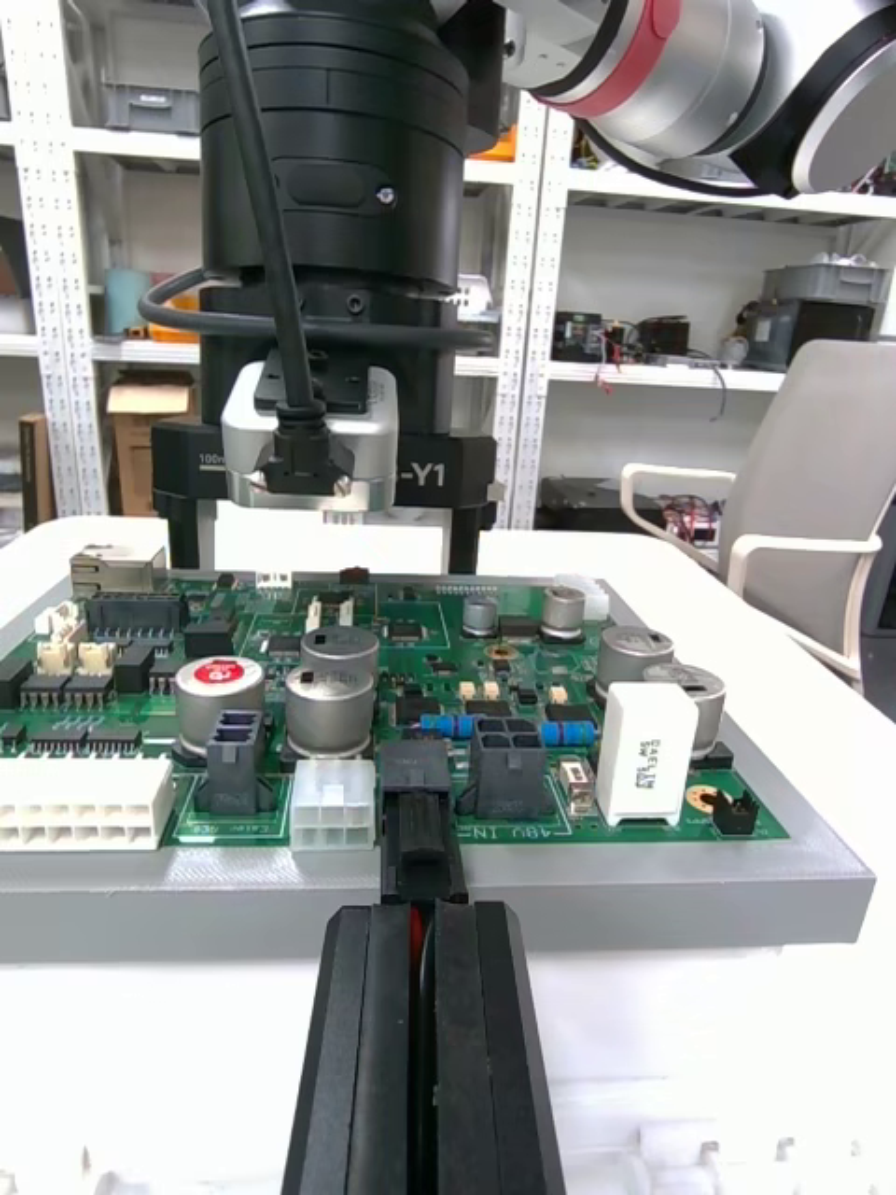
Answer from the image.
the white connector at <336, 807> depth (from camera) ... 13 centimeters.
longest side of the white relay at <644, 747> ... 3 centimeters.
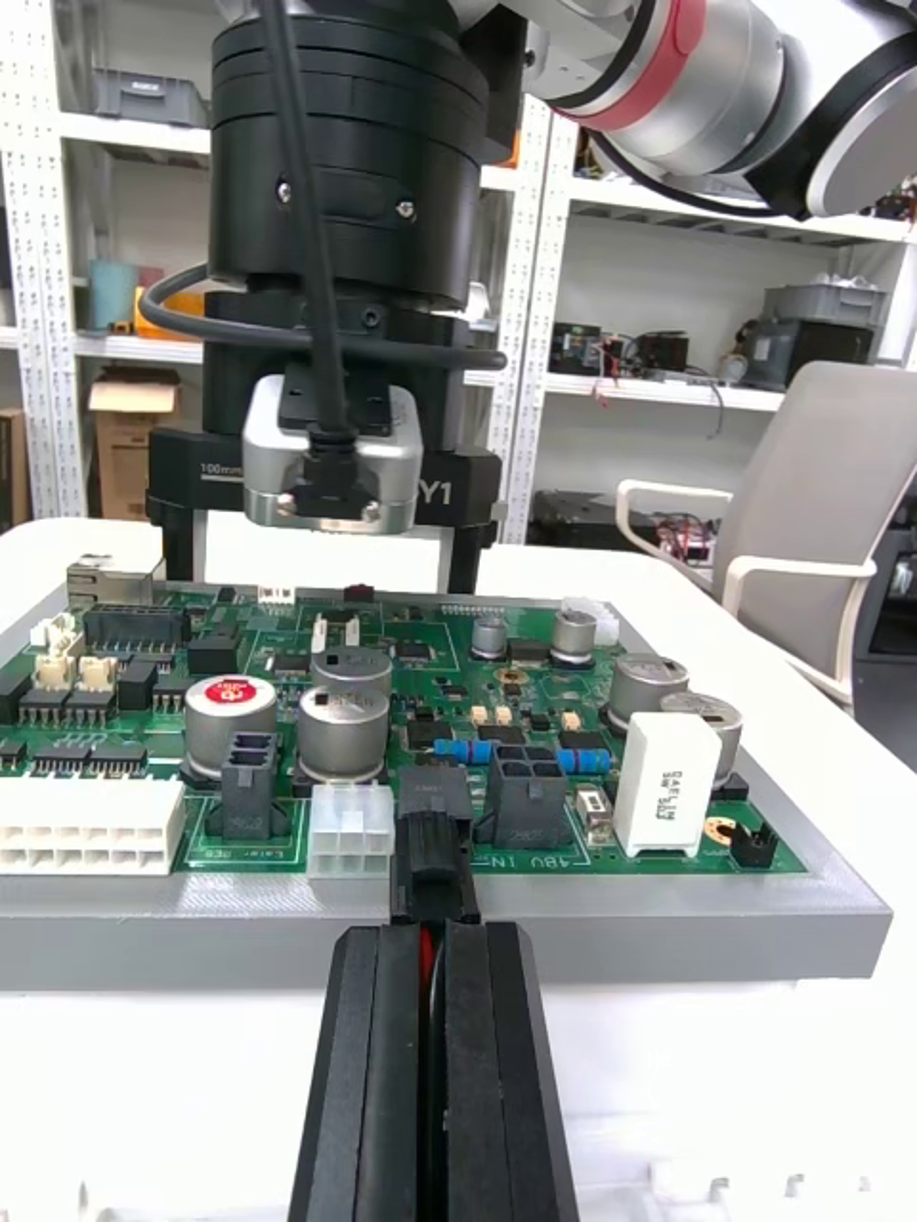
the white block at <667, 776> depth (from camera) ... 15 centimeters.
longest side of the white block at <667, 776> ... 3 centimeters.
